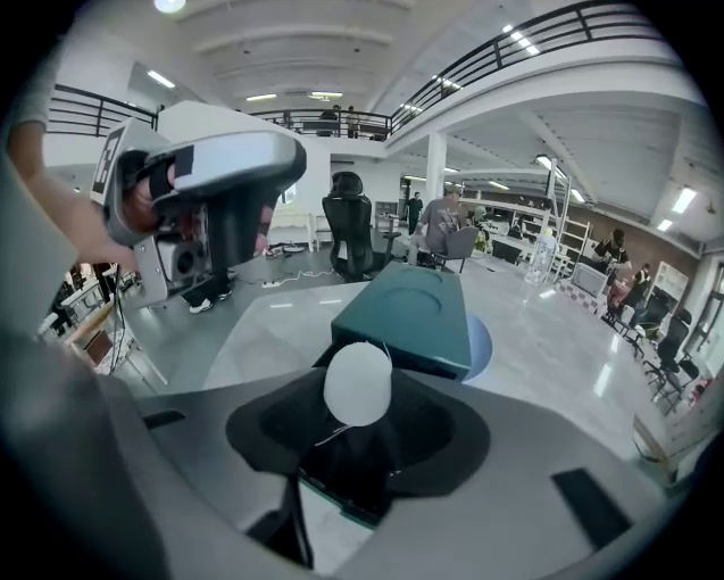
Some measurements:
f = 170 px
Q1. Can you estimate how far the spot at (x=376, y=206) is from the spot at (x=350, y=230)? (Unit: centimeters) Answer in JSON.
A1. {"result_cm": 520.8}

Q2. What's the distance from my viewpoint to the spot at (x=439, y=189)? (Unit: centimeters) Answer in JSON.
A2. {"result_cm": 254.6}

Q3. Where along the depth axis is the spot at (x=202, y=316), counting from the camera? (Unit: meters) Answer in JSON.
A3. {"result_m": 1.385}

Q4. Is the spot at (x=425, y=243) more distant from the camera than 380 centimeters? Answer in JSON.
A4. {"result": false}

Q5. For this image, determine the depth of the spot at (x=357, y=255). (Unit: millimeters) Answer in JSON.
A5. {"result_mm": 1428}

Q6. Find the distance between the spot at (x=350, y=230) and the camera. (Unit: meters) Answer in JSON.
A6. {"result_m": 1.300}

